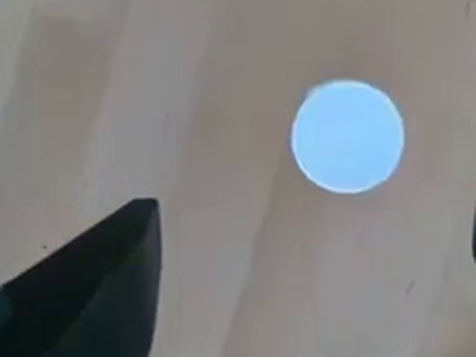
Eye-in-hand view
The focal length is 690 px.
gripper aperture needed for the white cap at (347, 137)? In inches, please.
1.8 inches
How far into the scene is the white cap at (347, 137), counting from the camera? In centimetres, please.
27.7 centimetres
